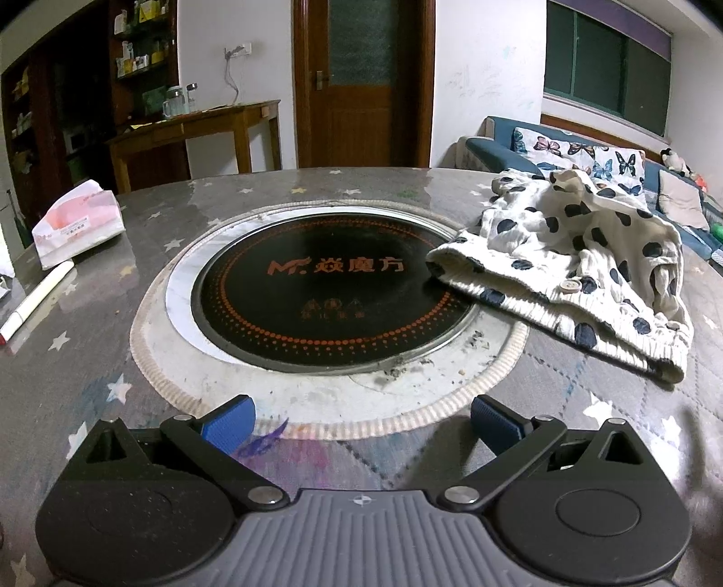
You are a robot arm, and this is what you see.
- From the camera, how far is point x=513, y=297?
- 22 centimeters
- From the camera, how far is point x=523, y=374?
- 18 centimeters
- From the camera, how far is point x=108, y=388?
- 16 centimeters
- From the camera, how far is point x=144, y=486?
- 5 centimeters
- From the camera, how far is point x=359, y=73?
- 186 centimeters
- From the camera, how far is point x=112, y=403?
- 15 centimeters
